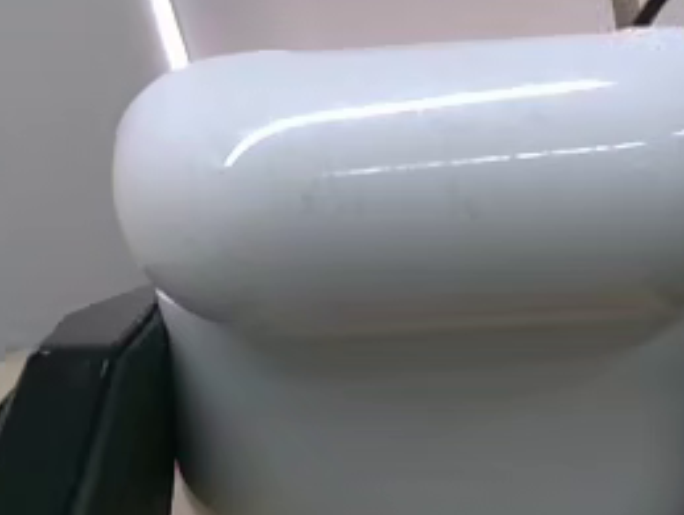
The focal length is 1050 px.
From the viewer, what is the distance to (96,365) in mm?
80

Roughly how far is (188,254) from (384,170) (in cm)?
1.5

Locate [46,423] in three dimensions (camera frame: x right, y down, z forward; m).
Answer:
(-0.021, 0.012, 0.074)

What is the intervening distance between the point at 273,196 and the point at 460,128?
0.014 m

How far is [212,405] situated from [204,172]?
2.4 cm

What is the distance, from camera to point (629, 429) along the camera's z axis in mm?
87

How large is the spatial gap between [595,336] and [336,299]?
0.023 meters

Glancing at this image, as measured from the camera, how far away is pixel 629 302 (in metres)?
0.077

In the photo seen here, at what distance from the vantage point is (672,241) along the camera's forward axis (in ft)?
0.241

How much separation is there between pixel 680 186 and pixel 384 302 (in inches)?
0.88

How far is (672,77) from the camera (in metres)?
0.074

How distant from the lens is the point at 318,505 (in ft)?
0.295

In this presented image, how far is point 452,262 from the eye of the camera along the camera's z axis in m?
0.074

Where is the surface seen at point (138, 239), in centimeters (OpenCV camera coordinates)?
(-1.5, -0.1, 7.5)

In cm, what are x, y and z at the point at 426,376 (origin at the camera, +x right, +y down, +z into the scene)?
(0.7, 1.0, 8.6)

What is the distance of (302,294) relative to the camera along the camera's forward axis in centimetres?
7.5

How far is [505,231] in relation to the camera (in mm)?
73
